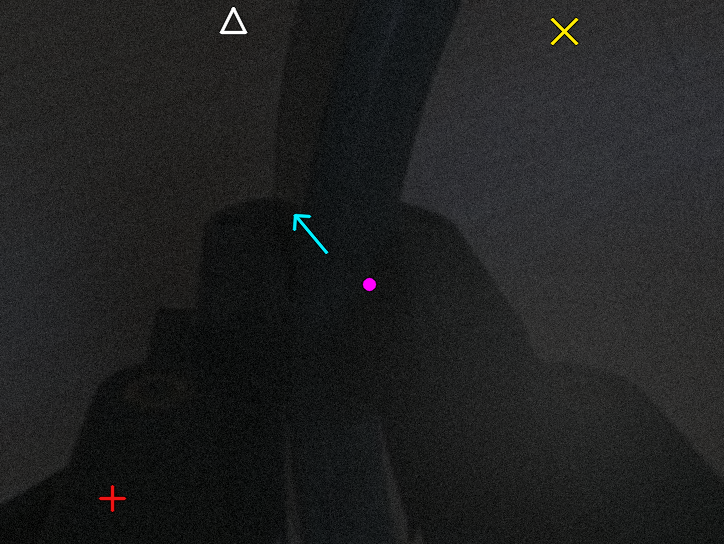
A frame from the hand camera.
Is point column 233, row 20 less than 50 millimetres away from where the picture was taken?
No.
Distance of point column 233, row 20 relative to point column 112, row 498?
Approximately 90 millimetres.
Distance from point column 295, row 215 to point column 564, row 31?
Approximately 77 millimetres.
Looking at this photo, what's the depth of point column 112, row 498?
Approximately 59 millimetres.
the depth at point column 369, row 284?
Approximately 92 millimetres.
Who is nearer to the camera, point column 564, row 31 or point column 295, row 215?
Point column 295, row 215.
